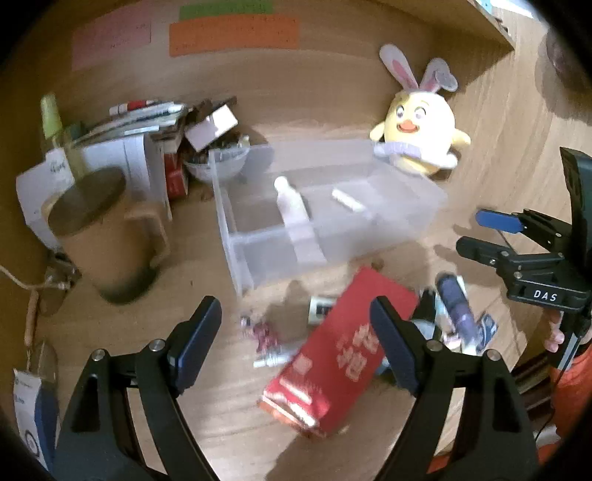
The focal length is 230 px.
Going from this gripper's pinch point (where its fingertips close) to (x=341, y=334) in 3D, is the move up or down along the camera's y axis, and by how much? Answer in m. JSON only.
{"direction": "down", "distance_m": 0.033}

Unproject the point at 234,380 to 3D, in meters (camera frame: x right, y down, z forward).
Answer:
(-0.049, 0.114, 0.154)

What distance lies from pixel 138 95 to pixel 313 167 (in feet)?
1.03

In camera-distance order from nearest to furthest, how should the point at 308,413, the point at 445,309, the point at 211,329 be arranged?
the point at 211,329
the point at 308,413
the point at 445,309

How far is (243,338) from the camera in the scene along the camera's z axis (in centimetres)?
18.1

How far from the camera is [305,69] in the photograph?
1.038ft

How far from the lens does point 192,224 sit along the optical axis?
0.908 ft

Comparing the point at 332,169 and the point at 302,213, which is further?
the point at 332,169

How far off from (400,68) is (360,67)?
83 millimetres

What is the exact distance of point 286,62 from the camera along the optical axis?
0.979 feet

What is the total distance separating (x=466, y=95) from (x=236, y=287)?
53.3 cm

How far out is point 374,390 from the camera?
15.1 centimetres

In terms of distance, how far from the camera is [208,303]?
96 millimetres

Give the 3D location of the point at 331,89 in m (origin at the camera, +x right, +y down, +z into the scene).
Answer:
(0.067, -0.283, 0.359)

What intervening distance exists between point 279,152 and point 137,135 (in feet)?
0.60

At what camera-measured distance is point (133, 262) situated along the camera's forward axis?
17.1 cm

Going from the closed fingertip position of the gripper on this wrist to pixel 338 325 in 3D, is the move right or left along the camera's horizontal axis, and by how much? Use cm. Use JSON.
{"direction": "right", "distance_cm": 3.1}

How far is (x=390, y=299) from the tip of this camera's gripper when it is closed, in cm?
7.6

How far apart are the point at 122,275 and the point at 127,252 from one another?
24 millimetres

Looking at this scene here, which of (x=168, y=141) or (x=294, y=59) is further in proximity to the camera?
(x=294, y=59)

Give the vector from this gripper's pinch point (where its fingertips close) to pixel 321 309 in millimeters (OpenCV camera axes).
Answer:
(22, 25, 59)

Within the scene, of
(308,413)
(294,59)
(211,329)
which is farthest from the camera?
(294,59)

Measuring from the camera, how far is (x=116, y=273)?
0.16m

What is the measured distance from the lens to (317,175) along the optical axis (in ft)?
1.12

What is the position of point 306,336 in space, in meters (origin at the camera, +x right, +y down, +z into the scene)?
(0.009, 0.085, 0.186)

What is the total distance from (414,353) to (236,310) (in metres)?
0.17

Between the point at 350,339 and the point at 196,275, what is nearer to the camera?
the point at 350,339
